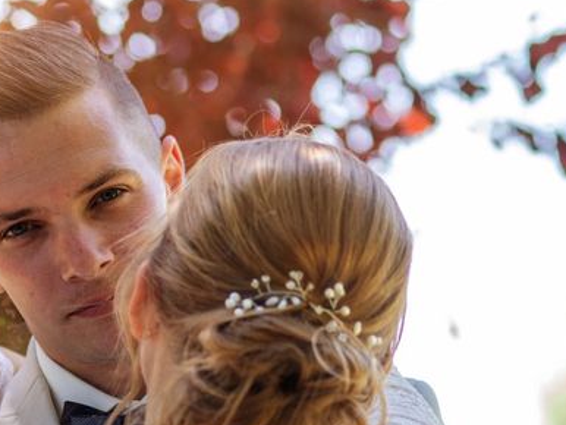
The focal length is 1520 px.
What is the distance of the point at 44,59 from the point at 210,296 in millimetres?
1331

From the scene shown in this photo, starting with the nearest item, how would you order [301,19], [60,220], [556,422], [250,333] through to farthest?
[250,333] < [60,220] < [301,19] < [556,422]

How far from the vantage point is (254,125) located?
15.5 ft

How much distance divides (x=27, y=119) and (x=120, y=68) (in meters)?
0.95

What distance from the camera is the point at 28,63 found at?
3.60m

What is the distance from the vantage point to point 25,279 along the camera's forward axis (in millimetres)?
3499

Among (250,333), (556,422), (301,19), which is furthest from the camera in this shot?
(556,422)

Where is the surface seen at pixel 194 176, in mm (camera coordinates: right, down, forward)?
(-157, -64, 2699)

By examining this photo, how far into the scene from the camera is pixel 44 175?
3.44 meters

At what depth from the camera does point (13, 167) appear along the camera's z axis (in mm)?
3475

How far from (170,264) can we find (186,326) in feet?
0.41

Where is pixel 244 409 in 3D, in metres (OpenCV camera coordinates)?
(-0.06, 0.32, 2.43)

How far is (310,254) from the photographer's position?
8.27ft

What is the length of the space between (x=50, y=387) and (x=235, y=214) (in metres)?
1.15

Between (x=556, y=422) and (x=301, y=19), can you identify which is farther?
(x=556, y=422)

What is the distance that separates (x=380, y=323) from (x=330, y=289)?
0.51 ft

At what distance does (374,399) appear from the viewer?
8.51 feet

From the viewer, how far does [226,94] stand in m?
4.72

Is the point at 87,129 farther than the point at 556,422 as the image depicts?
No

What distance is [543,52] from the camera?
16.3 feet

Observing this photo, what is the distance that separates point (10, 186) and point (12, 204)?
0.04m

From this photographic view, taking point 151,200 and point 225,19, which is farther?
point 225,19

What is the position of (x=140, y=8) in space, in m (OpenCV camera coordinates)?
(-0.45, -0.64, 4.76)
